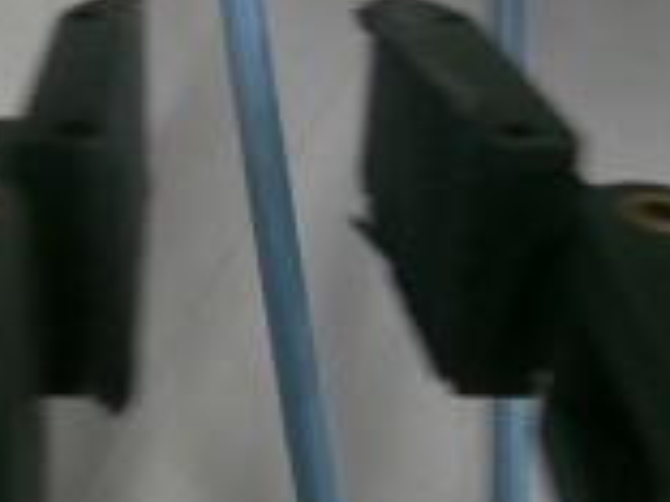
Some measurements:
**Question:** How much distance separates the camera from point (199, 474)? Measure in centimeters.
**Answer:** roughly 12.8 cm

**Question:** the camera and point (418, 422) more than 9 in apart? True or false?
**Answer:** false

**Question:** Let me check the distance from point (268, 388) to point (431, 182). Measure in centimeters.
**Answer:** roughly 5.2 cm

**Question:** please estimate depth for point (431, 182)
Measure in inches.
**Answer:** roughly 3.7 in

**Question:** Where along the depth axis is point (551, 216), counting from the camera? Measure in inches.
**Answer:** roughly 3.4 in

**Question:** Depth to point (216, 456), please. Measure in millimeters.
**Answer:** roughly 130 mm

